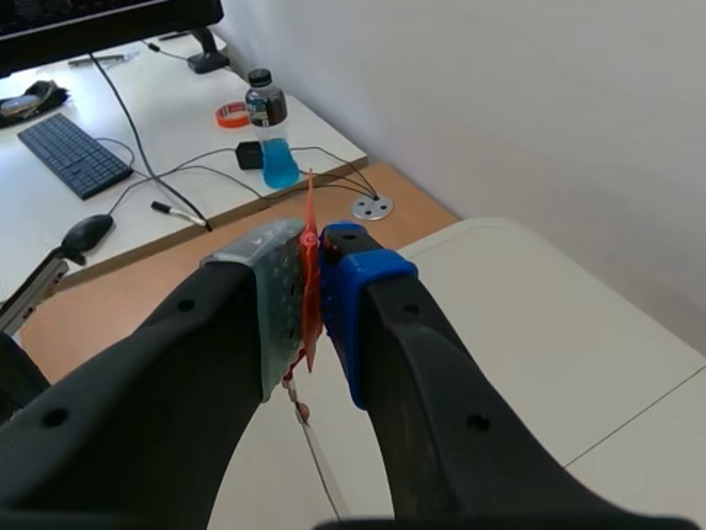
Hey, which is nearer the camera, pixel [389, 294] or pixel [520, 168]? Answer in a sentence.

Of pixel [389, 294] and pixel [520, 168], nearest the camera position is pixel [389, 294].

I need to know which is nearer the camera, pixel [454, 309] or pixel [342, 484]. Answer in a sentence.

Of the two, pixel [454, 309] and pixel [342, 484], the one nearest the camera is pixel [342, 484].

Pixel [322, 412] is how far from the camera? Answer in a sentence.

Seen from the camera, pixel [322, 412] lies at a depth of 47.3 centimeters.

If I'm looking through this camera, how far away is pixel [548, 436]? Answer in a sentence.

Measured from the camera, pixel [548, 436] is 43.4 centimeters away.

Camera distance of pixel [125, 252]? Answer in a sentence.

Along the camera's viewing axis, pixel [125, 252] is 99.2 centimeters out.

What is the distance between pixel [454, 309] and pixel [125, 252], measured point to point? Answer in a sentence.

The distance of pixel [454, 309] from pixel [125, 252] is about 67.0 centimeters.

